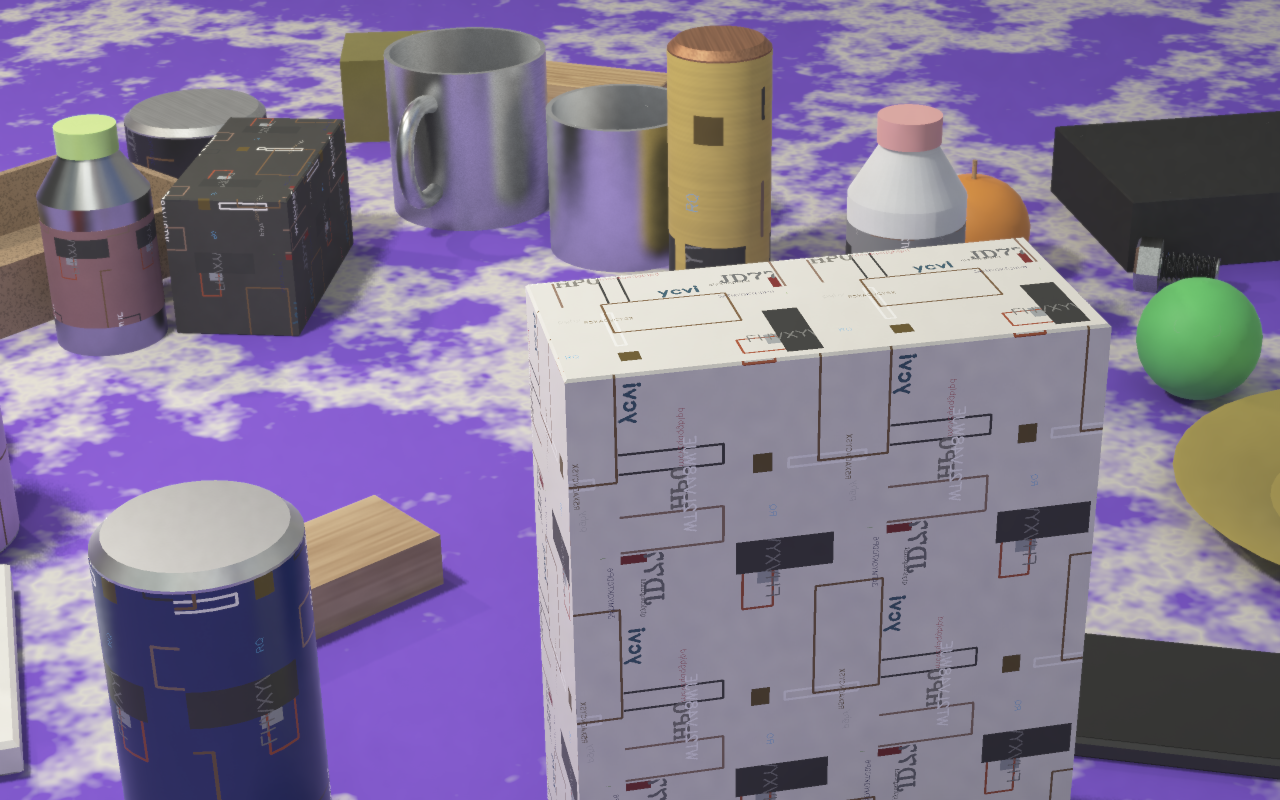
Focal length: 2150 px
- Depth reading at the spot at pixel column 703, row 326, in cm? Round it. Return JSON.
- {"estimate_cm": 59}
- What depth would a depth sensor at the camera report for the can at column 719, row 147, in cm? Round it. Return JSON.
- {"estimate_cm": 107}
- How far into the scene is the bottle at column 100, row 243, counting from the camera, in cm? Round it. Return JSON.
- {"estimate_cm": 104}
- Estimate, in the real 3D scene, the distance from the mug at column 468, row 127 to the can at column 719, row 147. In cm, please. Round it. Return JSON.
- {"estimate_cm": 18}
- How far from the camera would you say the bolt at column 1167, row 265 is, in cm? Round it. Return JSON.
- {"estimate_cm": 111}
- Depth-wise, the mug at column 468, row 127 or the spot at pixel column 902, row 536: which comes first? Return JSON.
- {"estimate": "spot at pixel column 902, row 536"}
